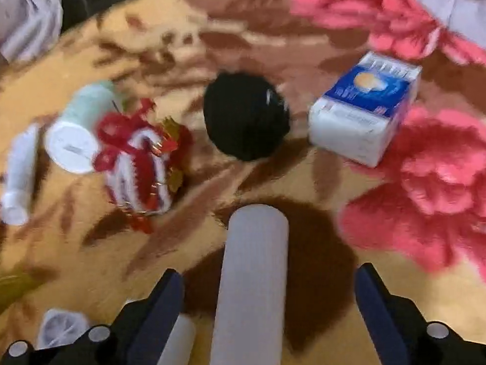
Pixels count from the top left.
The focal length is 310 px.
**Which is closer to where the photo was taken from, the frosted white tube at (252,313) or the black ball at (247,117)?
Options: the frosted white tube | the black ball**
the frosted white tube

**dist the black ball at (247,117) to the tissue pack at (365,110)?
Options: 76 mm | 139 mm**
76 mm

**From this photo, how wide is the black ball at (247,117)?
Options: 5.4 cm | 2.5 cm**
5.4 cm

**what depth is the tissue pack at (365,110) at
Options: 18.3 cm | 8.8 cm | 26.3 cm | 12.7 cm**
18.3 cm

